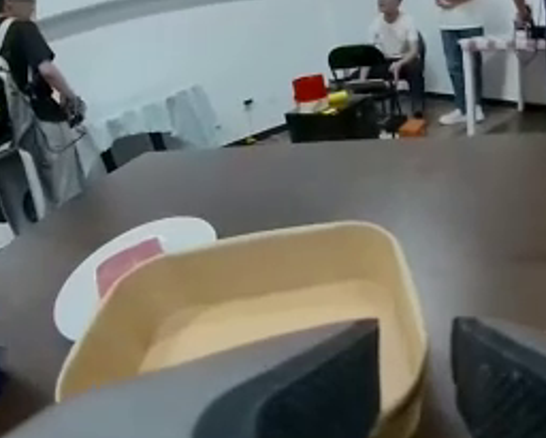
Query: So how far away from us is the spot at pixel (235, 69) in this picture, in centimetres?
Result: It's roughly 281.1 centimetres from the lens.
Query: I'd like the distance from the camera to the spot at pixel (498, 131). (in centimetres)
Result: Somewhere near 193.5 centimetres.
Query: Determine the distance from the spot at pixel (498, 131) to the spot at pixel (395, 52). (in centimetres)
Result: Just about 106.3 centimetres.
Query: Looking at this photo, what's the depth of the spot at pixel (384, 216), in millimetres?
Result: Roughly 274 millimetres from the viewpoint.
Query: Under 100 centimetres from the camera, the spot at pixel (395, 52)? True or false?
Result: false
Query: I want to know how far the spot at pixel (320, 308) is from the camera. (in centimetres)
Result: 21.1 centimetres from the camera.
